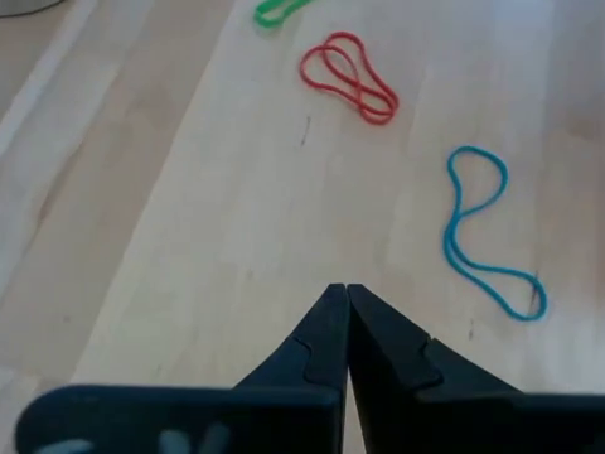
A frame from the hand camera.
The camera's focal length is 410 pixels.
Q: Which of point (24, 37) and point (6, 207) is the camera farther from? Reply in plain English.
A: Point (24, 37), it's more distant.
